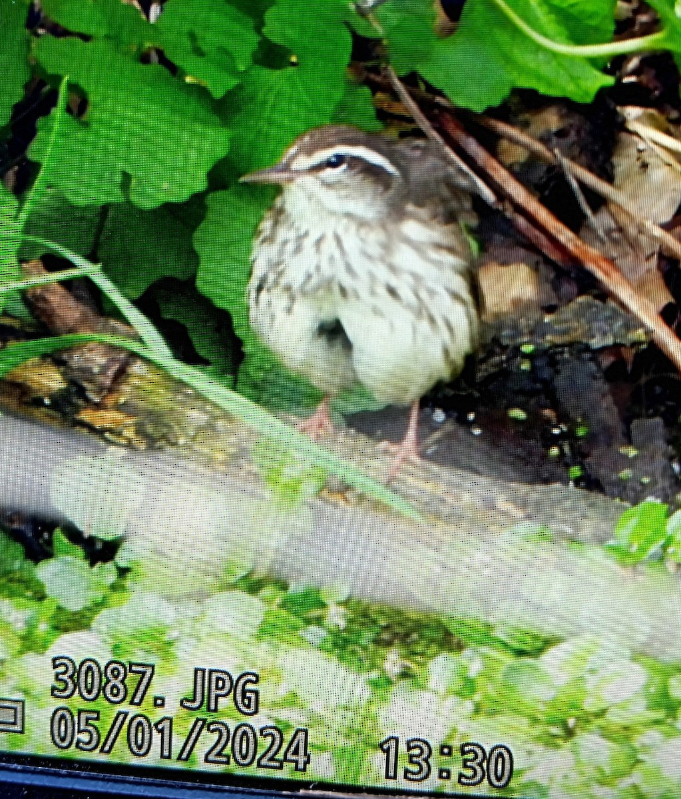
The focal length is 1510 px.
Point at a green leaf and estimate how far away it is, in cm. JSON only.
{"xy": [231, 291], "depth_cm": 38.2}
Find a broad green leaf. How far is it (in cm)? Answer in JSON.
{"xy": [128, 128], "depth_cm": 36.7}
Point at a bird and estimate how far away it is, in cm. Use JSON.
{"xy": [365, 268], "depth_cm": 40.1}
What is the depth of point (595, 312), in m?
0.366
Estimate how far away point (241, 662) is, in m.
0.388
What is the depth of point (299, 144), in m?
0.373
